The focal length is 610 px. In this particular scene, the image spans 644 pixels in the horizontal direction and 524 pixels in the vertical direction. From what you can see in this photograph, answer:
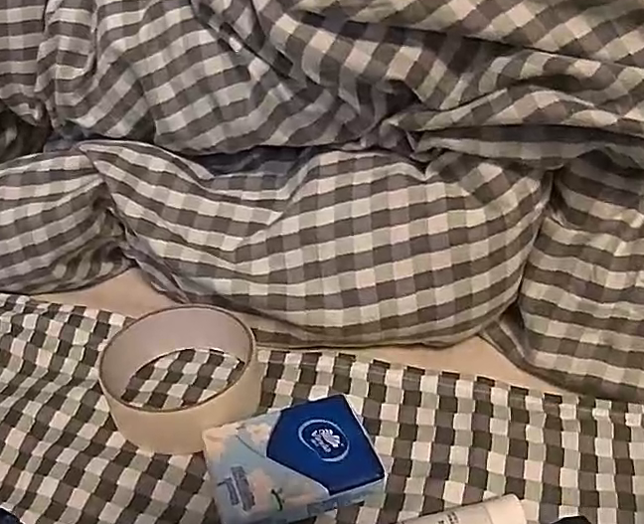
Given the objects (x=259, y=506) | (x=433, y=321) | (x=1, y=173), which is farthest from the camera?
(x=1, y=173)

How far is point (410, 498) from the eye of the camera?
26.3 cm

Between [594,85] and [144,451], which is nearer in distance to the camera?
[594,85]

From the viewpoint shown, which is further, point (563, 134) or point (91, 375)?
point (91, 375)

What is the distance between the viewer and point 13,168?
36.2cm

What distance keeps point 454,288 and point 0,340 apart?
26.9cm

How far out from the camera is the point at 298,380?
1.052ft

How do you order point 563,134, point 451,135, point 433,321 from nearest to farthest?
point 563,134
point 451,135
point 433,321

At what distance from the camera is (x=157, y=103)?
0.34 m

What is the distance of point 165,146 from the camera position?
364 mm

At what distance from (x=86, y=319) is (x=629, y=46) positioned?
1.078ft

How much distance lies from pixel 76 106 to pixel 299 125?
14.5cm

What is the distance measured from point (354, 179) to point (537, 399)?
5.91 inches

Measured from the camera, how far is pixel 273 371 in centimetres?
32.7

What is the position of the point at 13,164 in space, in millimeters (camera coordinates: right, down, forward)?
(-201, -69, 367)

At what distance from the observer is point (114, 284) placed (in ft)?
1.34

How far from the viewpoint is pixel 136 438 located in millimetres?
283

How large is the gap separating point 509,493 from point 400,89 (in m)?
0.20

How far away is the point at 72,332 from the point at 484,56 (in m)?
0.27

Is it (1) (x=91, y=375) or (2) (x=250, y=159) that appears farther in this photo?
(2) (x=250, y=159)

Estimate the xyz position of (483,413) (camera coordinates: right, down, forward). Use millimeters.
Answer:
(81, 74, 294)

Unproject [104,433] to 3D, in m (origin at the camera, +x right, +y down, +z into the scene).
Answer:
(-0.113, 0.087, 0.296)

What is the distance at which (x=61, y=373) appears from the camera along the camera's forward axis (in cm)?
33.3
